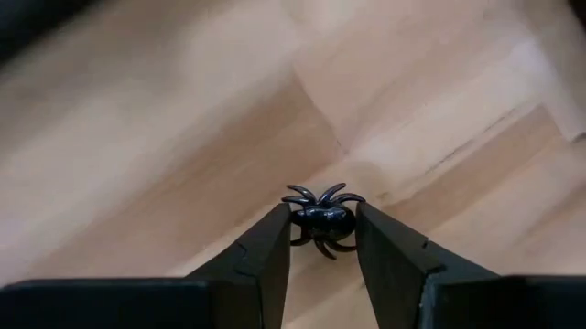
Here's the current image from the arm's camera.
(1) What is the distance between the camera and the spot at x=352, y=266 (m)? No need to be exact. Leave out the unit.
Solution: 0.12
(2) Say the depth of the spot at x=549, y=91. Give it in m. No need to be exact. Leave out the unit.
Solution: 0.11
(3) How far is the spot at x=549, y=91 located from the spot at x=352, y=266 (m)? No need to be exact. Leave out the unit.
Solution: 0.10
